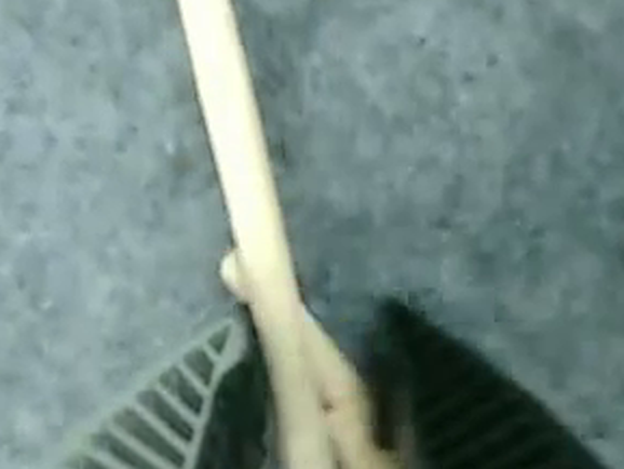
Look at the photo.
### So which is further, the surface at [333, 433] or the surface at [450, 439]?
The surface at [333, 433] is the more distant one.

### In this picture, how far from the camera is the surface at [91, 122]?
The surface at [91, 122] sits about 12.6 centimetres away.

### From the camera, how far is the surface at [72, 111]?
Approximately 12.6 centimetres.

